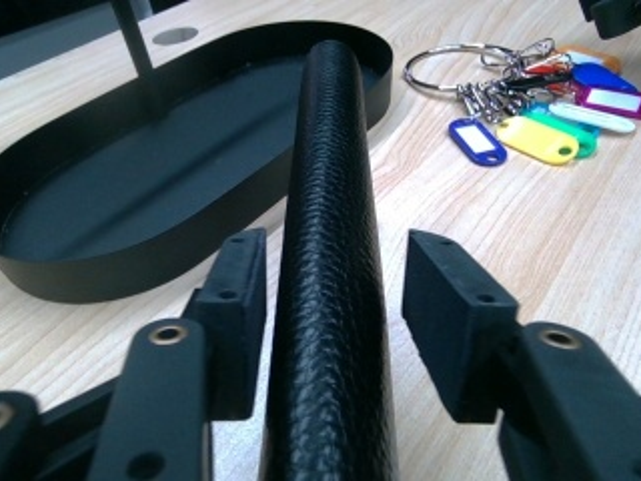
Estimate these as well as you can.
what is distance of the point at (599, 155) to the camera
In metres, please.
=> It's 0.258 m away.
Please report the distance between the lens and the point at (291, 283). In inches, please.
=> The camera is 3.5 in from the point at (291, 283).
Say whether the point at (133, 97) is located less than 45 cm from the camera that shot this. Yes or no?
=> yes
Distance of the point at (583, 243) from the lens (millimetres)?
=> 212 mm from the camera.
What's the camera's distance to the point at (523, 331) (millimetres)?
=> I'd say 72 mm.
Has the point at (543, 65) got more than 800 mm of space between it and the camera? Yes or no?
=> no
